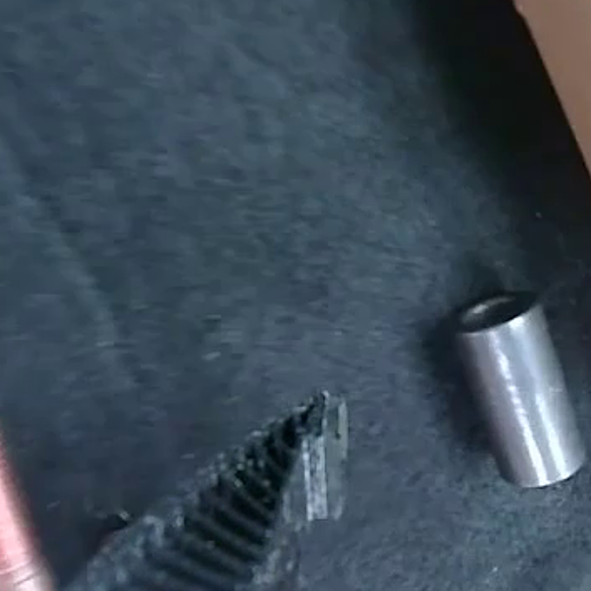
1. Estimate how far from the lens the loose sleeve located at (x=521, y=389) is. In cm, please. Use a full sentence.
The range from the camera to the loose sleeve located at (x=521, y=389) is 16.3 centimetres.
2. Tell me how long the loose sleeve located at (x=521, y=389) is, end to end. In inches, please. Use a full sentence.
Tip to tip, the loose sleeve located at (x=521, y=389) measures about 1.7 inches.
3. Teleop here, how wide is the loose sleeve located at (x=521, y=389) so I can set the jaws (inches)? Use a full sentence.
The real-world width of the loose sleeve located at (x=521, y=389) is close to 0.8 inches.
